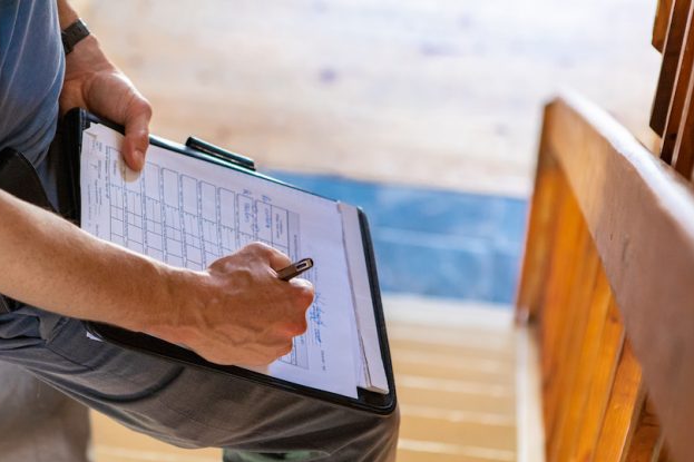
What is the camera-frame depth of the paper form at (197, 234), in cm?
186.8
